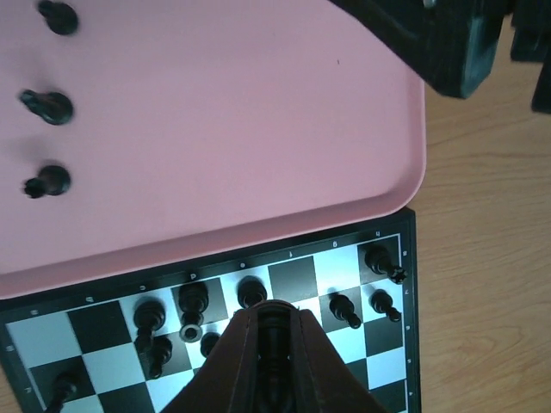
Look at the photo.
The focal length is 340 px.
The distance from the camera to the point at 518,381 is 0.323m.
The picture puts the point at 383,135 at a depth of 0.226m.
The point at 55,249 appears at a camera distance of 0.203m.
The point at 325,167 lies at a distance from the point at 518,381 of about 0.299m.
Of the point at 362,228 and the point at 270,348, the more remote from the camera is the point at 362,228.
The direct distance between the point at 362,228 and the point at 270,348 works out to 0.153m.
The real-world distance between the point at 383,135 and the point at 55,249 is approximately 0.221m.
